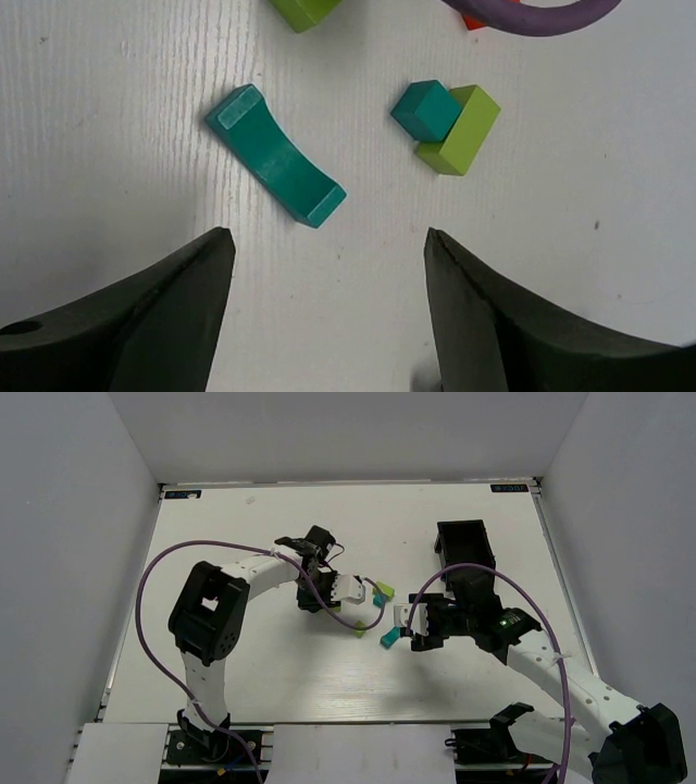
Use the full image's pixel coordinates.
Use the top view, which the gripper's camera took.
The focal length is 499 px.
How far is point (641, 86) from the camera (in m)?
0.409
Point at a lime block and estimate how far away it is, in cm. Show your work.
Position in the image: (460, 131)
Edges: (435, 170), (484, 91)
Size in the image = sqrt((484 - 435)**2 + (170 - 91)**2) = 93 px
True size ~ 5.5 cm
Distance from the camera = focal length * true size / size in the image = 499 * 5.5 / 93 = 29.5 cm
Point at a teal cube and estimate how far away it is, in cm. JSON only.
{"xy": [425, 109], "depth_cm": 27.7}
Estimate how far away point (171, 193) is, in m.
0.239
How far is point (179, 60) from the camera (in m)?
0.236
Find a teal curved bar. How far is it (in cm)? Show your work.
Position in the image: (275, 156)
Edges: (224, 98), (328, 216)
Size in the image = sqrt((328 - 224)**2 + (216 - 98)**2) = 157 px
True size ~ 7.7 cm
Distance from the camera = focal length * true size / size in the image = 499 * 7.7 / 157 = 24.5 cm
